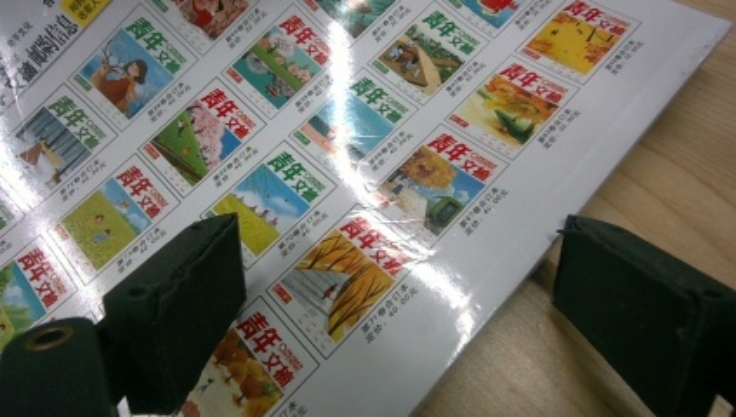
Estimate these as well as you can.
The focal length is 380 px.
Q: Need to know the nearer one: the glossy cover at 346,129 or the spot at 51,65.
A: The glossy cover at 346,129 is nearer.
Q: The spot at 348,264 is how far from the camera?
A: 100 mm.
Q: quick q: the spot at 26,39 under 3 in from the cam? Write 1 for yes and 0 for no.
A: 0
